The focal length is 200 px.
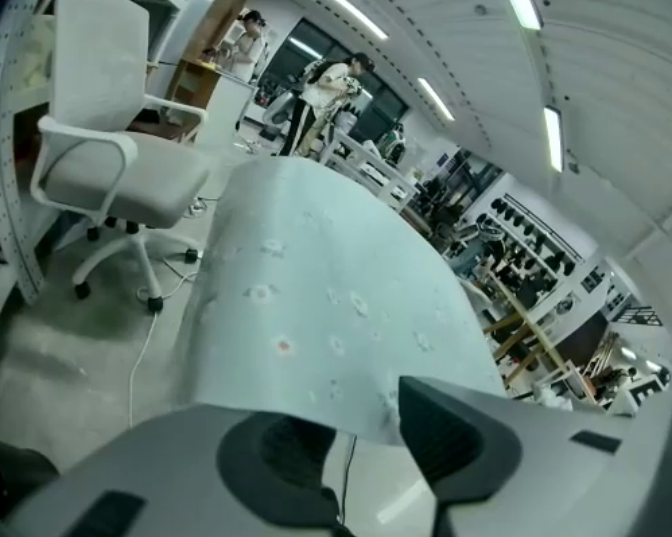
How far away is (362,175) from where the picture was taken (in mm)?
1732

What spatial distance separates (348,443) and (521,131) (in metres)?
4.599

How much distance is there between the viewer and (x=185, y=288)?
74.5cm

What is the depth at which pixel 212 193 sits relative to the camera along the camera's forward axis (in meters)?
1.305

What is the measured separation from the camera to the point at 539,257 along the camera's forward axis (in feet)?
7.979

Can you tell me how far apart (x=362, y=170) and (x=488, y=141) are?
164.00 inches

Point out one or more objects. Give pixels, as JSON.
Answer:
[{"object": "tablecloth", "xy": [326, 288]}]

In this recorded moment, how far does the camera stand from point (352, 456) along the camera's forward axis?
53.9 cm

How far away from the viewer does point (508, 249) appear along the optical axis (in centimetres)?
291.4

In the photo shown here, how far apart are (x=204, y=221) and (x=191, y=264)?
339mm

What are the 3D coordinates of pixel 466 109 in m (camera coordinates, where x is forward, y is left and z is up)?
(3.097, -2.568, 3.403)

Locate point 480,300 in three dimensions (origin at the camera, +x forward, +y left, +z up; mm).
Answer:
(2177, -1836, -403)

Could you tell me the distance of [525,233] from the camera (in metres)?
2.662

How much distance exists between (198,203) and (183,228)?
9.28 inches

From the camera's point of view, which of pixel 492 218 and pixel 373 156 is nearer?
pixel 373 156

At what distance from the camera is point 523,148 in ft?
8.433
